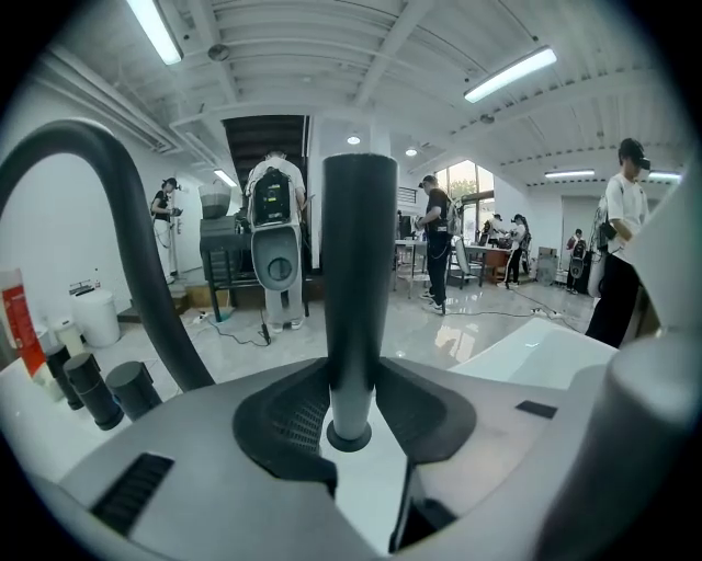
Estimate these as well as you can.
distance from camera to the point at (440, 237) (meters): 2.38
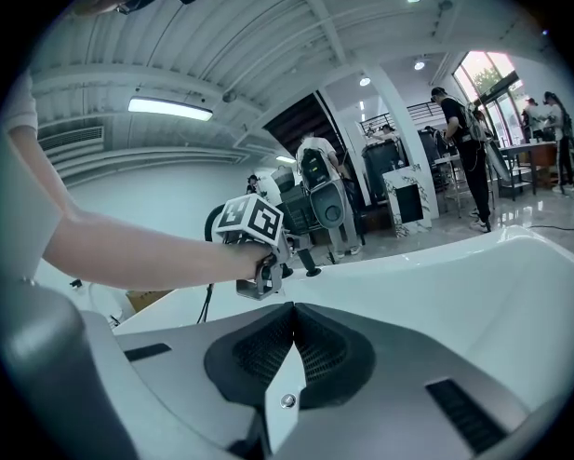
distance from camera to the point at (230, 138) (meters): 4.09
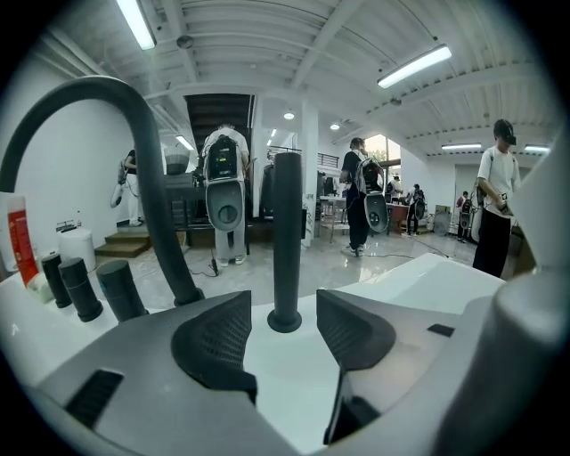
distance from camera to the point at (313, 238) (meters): 3.72
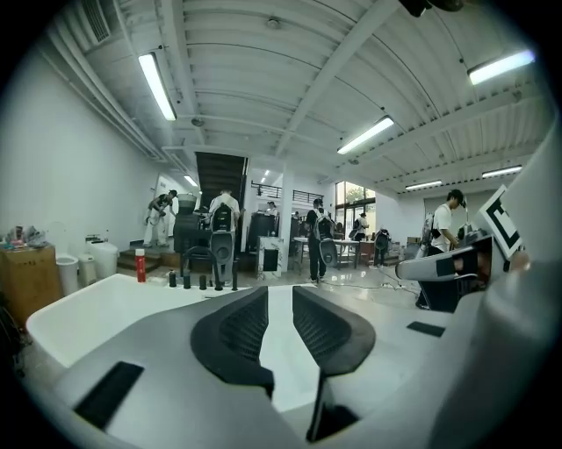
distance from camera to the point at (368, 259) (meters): 5.76
